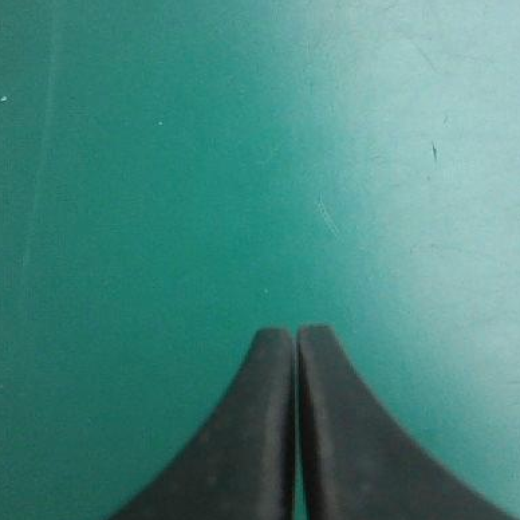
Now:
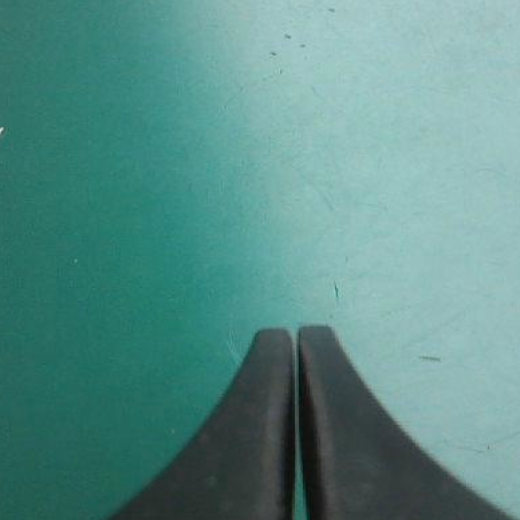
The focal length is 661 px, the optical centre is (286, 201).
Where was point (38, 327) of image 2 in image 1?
[125, 189]
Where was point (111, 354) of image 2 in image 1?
[200, 216]
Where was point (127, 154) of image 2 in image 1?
[207, 10]
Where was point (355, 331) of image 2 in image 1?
[455, 194]
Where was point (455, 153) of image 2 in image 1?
out of view
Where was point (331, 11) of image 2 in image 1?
out of view
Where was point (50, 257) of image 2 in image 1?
[133, 120]
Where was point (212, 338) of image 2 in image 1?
[301, 201]
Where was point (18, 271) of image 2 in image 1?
[102, 134]
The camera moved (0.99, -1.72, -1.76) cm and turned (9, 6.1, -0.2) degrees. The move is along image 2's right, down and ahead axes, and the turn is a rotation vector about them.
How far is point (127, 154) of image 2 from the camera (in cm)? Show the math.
Same point in image 1: (207, 10)
Lens distortion: small
Corrected for the turn = (207, 10) rotated by (-9, -6.1, 0.2) degrees = (139, 116)
Shift in y = 116 - 154 = -38 px
Pixels from centre = 116 - 201 = -85 px
Depth = (focal length * move down - pixels from centre * move ahead) / shift = (661 * (-1.72) - (-85) * (-1.76)) / (-38) = (-1136.92 - 149.6) / (-38) = -1286.52 / (-38) = 33.9 cm
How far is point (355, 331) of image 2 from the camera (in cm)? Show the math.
Same point in image 1: (455, 194)
Lens distortion: small
Corrected for the turn = (455, 194) rotated by (-9, -6.1, 0.2) degrees = (383, 298)
Shift in y = 298 - 331 = -33 px
Pixels from centre = 298 - 201 = 97 px
Depth = (focal length * move down - pixels from centre * move ahead) / shift = (661 * (-1.72) - 97 * (-1.76)) / (-33) = (-1136.92 - (-170.72)) / (-33) = -966.2 / (-33) = 29.3 cm
